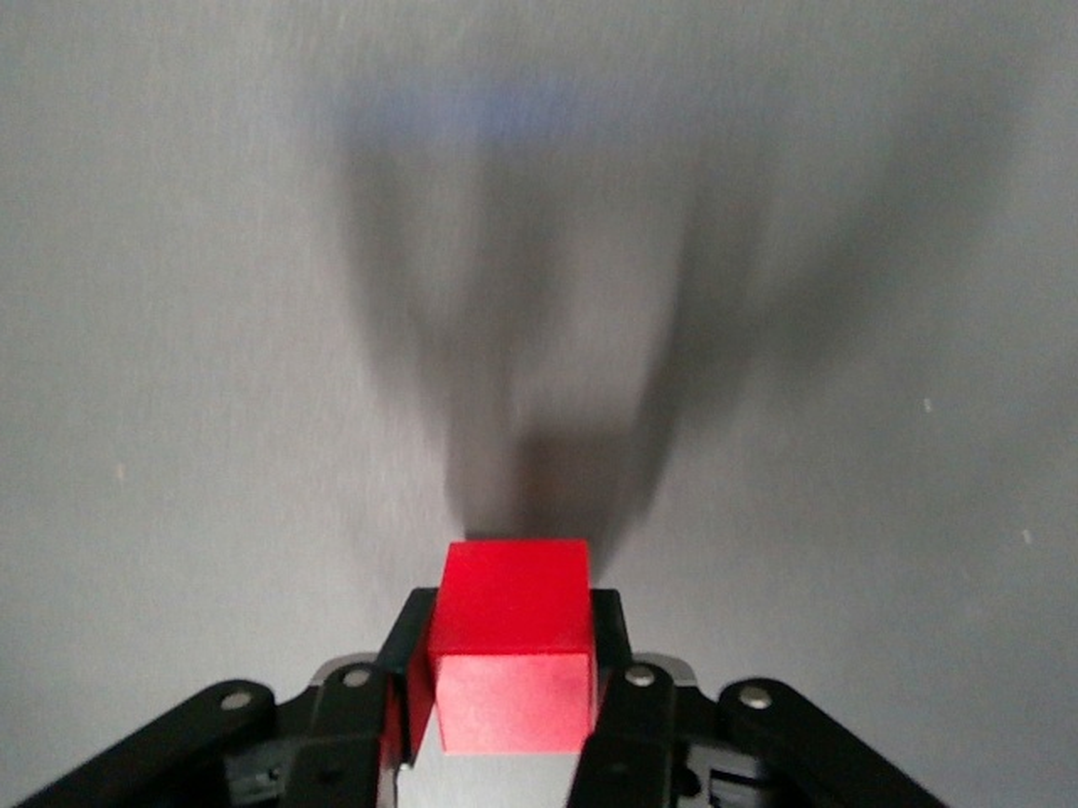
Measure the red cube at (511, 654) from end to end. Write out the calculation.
True size ≈ 4.5 cm
Opposite edges: (509, 541), (514, 751)
Apparent size = √((514 - 509)² + (751 - 541)²) = 210 px
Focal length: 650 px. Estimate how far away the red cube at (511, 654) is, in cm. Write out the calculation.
Distance = focal length × true size / apparent size = 650 × 4.5 / 210 = 13.9 cm
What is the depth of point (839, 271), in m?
0.142
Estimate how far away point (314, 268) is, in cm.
14.3
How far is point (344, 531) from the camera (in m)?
0.178
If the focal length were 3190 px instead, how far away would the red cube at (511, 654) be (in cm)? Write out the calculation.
Distance = focal length × true size / apparent size = 3190 × 4.5 / 210 = 68.4 cm
